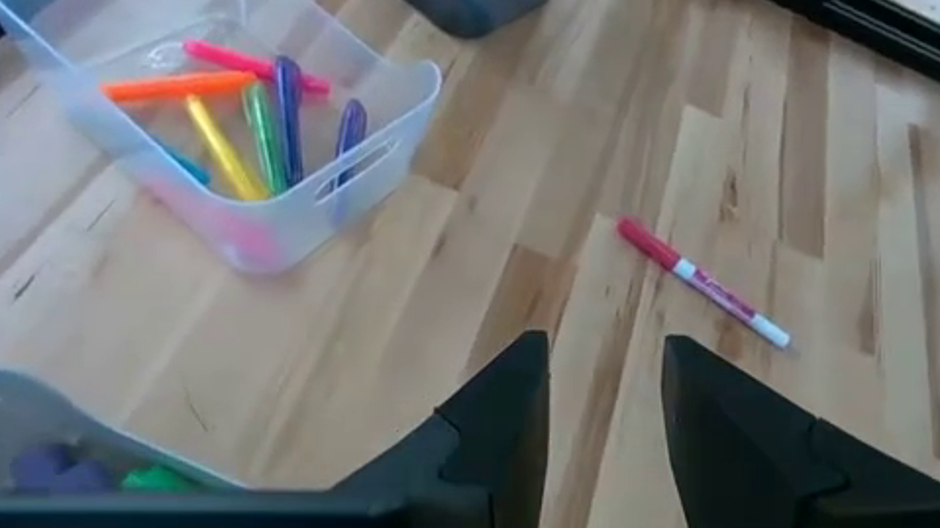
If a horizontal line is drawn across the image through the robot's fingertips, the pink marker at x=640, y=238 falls above it.
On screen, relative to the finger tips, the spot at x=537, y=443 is lower.
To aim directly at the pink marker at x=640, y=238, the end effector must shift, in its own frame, down.
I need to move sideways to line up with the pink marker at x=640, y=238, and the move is 0.043 m to the right.
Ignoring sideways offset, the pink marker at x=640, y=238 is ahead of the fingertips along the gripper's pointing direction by 0.309 m.
